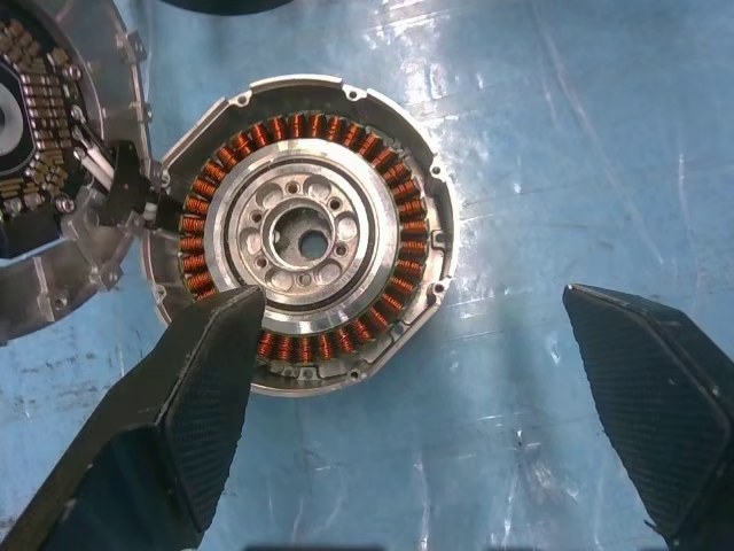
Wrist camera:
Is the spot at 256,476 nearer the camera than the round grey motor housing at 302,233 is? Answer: no
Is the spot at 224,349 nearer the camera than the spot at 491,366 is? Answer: yes
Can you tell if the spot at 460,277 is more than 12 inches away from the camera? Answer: no
